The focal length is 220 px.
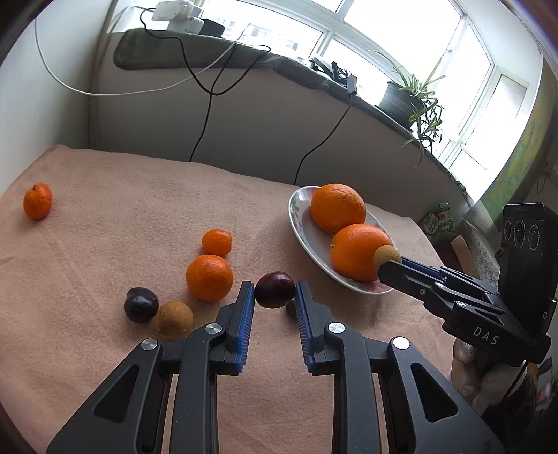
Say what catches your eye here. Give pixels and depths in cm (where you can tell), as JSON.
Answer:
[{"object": "white power strip", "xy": [178, 13]}, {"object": "grey-covered window ledge", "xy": [223, 56]}, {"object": "tan fruit", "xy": [386, 255], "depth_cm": 14.9}, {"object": "peach-pink cloth", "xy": [104, 244], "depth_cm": 15.0}, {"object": "dark plum", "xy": [274, 290], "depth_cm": 11.5}, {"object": "potted plant", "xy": [412, 94]}]

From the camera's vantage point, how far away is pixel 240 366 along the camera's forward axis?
0.067m

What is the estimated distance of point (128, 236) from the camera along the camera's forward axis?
0.168 meters

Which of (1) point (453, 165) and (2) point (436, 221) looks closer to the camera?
(2) point (436, 221)

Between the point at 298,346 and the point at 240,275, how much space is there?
3.24 inches

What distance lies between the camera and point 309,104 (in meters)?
0.379

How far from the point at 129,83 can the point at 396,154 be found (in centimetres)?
67.4

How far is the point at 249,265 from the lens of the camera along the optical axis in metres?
0.204

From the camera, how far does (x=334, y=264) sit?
0.226 metres

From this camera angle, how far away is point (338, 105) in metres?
0.391

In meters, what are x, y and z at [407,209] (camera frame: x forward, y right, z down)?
(0.713, 0.510, -0.088)

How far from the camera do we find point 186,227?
20.4 cm

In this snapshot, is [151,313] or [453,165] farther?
[453,165]

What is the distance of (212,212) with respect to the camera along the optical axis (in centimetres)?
23.3

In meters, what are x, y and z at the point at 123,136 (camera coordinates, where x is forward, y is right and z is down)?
(0.332, -0.316, -0.199)

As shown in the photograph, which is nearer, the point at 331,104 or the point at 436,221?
the point at 331,104

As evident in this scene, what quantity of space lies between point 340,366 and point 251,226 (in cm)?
19.4

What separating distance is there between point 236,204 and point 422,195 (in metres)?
0.749
